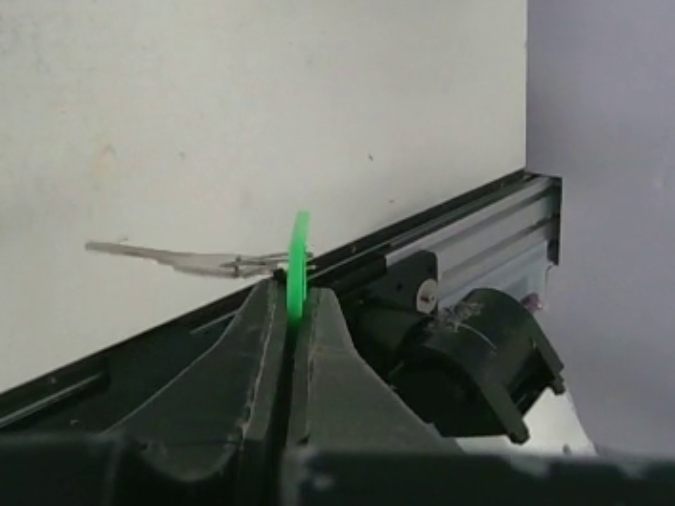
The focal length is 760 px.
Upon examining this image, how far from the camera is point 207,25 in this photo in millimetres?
411

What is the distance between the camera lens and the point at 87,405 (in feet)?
1.352

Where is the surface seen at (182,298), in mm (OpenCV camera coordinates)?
(-91, 26, 441)

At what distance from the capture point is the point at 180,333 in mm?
451

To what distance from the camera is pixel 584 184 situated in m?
0.715

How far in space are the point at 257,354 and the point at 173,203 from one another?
329 mm

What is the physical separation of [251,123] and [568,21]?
0.367 m

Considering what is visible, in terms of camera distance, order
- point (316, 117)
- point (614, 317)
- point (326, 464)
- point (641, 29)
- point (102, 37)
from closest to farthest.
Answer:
1. point (326, 464)
2. point (102, 37)
3. point (316, 117)
4. point (641, 29)
5. point (614, 317)

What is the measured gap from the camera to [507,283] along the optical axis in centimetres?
72.0

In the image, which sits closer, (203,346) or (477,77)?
(203,346)

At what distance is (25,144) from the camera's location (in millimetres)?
351

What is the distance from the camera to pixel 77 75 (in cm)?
36.2

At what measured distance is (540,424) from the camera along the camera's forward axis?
45.5 cm

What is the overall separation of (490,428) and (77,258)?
251mm

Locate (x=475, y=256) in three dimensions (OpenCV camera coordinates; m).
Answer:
(0.122, 0.003, 0.670)

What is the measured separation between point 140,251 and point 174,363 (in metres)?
0.078

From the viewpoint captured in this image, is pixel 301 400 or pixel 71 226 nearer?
pixel 301 400

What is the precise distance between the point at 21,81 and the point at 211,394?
301 millimetres

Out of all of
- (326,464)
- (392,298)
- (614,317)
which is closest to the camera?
(326,464)

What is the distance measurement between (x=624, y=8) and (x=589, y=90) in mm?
78

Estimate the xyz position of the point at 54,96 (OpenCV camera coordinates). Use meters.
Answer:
(-0.137, -0.076, 0.356)

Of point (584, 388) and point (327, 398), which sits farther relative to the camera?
point (584, 388)

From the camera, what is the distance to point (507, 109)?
0.659 meters
